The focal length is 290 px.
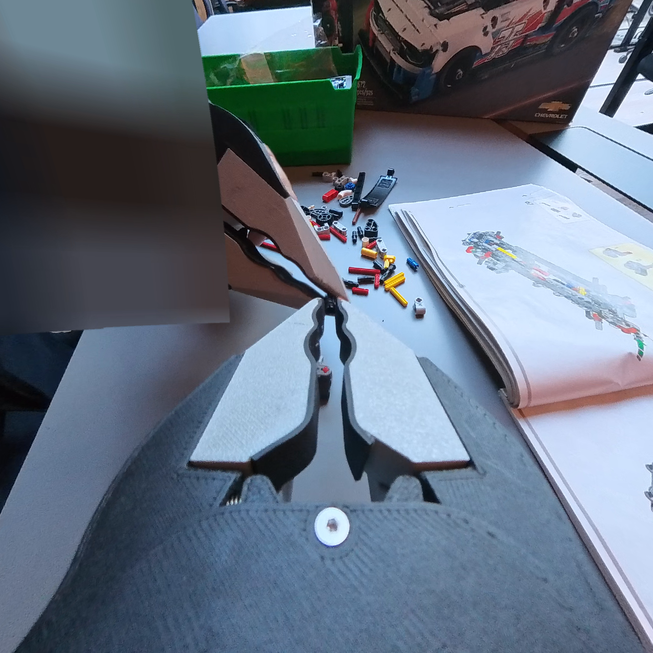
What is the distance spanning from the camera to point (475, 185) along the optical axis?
373 mm

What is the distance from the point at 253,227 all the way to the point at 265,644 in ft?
0.508

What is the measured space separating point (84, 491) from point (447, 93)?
713 millimetres

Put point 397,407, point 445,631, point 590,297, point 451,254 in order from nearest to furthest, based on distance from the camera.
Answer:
point 445,631 < point 397,407 < point 590,297 < point 451,254

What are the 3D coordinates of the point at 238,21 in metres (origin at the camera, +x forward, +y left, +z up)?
(1.110, 0.331, 1.162)

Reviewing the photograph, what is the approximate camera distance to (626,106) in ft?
7.016

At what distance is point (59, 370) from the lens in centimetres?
26.5

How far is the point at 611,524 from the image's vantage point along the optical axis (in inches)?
5.73

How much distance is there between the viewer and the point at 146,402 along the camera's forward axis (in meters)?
0.216

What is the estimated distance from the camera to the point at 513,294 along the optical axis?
8.98 inches

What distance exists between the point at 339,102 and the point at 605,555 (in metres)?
0.475

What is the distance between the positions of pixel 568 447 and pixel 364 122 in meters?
0.597

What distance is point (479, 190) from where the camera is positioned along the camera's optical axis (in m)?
0.365

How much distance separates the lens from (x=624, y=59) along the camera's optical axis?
10.039 ft

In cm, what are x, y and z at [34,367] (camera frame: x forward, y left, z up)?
(25.2, 25.1, -3.5)

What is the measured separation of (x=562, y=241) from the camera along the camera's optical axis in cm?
27.9

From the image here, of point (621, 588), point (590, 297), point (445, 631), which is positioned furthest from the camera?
point (590, 297)

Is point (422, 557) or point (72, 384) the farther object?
point (72, 384)

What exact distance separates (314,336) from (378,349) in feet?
0.080

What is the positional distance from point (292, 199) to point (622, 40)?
5.635m

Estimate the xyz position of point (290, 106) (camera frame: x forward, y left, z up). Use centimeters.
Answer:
(37.6, 4.6, 28.6)

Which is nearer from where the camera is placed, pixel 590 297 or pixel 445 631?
pixel 445 631
